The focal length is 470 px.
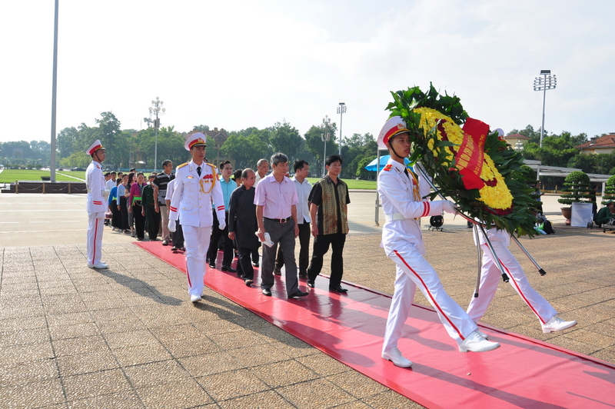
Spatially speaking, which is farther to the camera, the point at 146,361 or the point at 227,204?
the point at 227,204

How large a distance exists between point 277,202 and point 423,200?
2.43 m

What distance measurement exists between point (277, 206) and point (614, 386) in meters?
3.97

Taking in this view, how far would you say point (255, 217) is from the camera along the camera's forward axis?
729 centimetres

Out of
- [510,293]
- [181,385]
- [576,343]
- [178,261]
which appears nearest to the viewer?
[181,385]

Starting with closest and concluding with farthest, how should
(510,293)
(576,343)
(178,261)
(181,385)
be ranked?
(181,385)
(576,343)
(510,293)
(178,261)

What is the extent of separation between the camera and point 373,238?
12.2 metres

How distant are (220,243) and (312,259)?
330cm

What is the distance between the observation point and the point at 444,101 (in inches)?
157

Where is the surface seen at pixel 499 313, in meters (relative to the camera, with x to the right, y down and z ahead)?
(2.25, 1.28, 5.52)

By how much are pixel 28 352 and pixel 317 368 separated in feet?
8.08

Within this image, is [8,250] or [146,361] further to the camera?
[8,250]

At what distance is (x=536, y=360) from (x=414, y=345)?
1.03 metres

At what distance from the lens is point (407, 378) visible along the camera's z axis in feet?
11.8

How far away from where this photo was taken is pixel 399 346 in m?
4.34

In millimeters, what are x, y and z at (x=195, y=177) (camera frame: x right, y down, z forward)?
(-1432, -349, 6016)

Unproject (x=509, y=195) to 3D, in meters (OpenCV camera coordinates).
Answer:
(1.58, -0.07, 3.68)

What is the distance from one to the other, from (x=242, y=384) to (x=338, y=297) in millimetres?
2869

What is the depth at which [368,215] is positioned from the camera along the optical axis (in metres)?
19.9

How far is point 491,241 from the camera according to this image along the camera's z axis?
4.49 metres

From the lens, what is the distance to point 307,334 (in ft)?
15.2

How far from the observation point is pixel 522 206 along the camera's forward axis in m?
3.76

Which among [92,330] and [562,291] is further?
[562,291]
